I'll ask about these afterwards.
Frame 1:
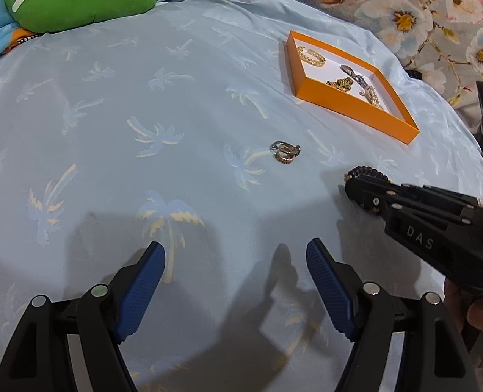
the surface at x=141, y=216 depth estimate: 134 mm.
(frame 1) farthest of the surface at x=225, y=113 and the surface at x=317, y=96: The surface at x=317, y=96.
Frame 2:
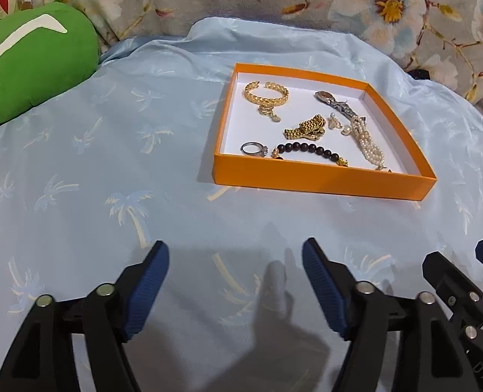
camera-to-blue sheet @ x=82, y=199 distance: 160 mm.
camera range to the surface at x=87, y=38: 314 mm.
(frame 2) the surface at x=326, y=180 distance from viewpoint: 170 mm.
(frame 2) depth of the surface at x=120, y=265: 130 mm.
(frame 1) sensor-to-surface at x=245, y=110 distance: 215 mm.
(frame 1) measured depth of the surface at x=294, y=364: 108 mm.
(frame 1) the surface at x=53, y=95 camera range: 163 mm.
